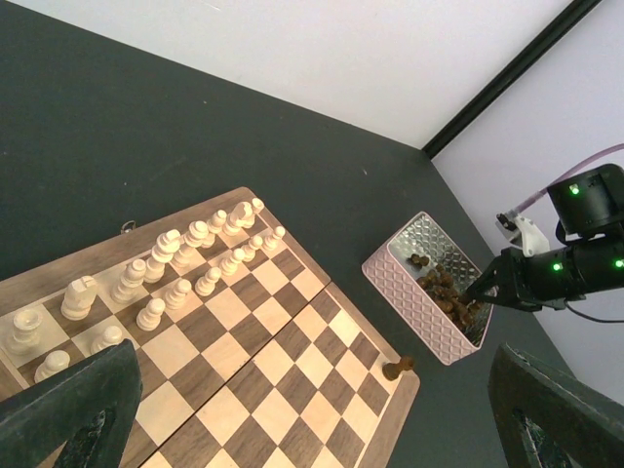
Q: What's the camera depth reading for the point at (156, 19)?
A: 522 millimetres
Q: What's the camera depth reading for the point at (458, 254)?
A: 600 millimetres
Q: Which is further into the scene, the point at (500, 125) or the point at (405, 31)?
A: The point at (500, 125)
Q: I wonder if the point at (398, 95) is further away from the camera than the point at (341, 267). Write 1 for yes and 0 for no.
A: 1
Q: Say the depth of the point at (558, 18).
A: 768 millimetres
